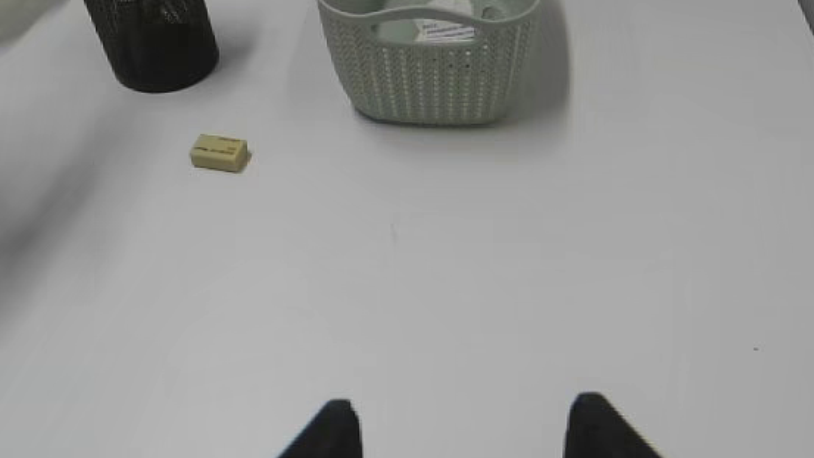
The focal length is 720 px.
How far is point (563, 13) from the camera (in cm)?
61.4
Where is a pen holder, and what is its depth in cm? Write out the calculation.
Location: (147, 34)
Endpoints: (100, 41), (206, 11)
Span in the image = sqrt((206 - 100)**2 + (41 - 11)**2) = 110 px
True span ~ 7.6 cm
Depth = focal length * true span / span in the image = 720 * 7.6 / 110 = 49.7 cm
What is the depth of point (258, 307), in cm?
42.2
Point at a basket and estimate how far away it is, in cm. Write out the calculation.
Location: (426, 80)
Endpoints: (330, 51), (533, 51)
Span in the image = 533 - 330 = 203 px
True span ~ 13.5 cm
Depth = focal length * true span / span in the image = 720 * 13.5 / 203 = 47.9 cm
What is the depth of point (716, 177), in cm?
49.8
